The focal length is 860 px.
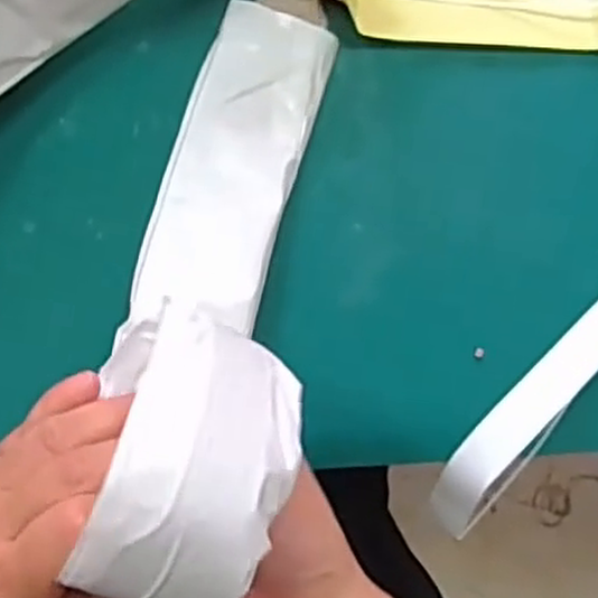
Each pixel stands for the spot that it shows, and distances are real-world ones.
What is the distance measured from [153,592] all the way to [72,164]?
0.207 m

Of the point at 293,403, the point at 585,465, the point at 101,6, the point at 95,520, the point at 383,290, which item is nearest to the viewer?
the point at 95,520

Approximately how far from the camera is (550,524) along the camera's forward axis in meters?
1.195

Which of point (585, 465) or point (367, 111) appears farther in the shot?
point (585, 465)

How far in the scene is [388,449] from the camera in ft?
1.317

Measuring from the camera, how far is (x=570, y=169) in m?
0.437

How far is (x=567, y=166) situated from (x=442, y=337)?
10.6 centimetres

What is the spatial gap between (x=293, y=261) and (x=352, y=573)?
14.6 centimetres

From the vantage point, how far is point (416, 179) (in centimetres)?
42.5

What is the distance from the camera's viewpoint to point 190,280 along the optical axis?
1.184 feet

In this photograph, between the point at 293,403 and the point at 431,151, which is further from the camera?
the point at 431,151

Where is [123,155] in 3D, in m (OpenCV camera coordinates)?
(-0.081, -0.066, 0.392)

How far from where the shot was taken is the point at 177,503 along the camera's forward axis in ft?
0.813

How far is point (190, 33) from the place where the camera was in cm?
40.0

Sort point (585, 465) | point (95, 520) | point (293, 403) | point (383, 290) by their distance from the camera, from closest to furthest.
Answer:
point (95, 520)
point (293, 403)
point (383, 290)
point (585, 465)

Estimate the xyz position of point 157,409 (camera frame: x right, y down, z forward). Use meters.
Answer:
(-0.042, 0.033, 0.252)

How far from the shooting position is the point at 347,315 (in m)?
0.405

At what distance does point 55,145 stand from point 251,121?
90 millimetres

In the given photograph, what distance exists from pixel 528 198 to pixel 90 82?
21.7 centimetres

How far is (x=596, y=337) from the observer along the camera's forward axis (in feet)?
1.374

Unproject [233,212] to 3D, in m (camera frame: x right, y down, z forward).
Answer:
(-0.029, -0.038, 0.379)

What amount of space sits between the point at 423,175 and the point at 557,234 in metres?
0.071

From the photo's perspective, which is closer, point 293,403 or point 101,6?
point 293,403
